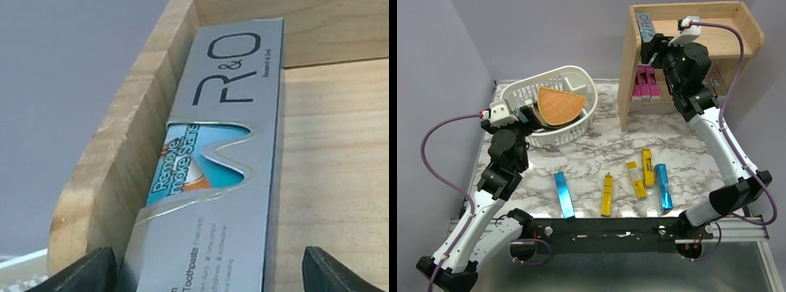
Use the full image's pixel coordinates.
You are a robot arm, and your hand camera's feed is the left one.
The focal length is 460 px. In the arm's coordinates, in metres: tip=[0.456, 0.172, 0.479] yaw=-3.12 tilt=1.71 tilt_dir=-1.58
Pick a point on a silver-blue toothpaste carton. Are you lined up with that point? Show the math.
Silver-blue toothpaste carton: pixel (217, 196)
Spot straight below the gripper: (206, 259)
Error right in the image ≈ 0.006 m
Error up in the image ≈ 0.016 m
Image right, in the arm's axes = (cos(yaw), sin(yaw)) = (cos(-3.12), sin(-3.12)) = (-1.000, -0.022)
Image up, in the arm's axes = (-sin(yaw), cos(yaw)) = (0.022, -1.000)
Move = error right × image right + error up × image up = 0.006 × (-1.000, -0.022) + 0.016 × (0.022, -1.000) = (-0.006, -0.016) m
Target = tip + move = (0.456, 0.172) + (-0.006, -0.016) = (0.450, 0.156) m
Distance to move = √((-0.006)² + (-0.016)²) = 0.017 m
Lined up (within 0.02 m)? 0.017 < 0.02, so yes
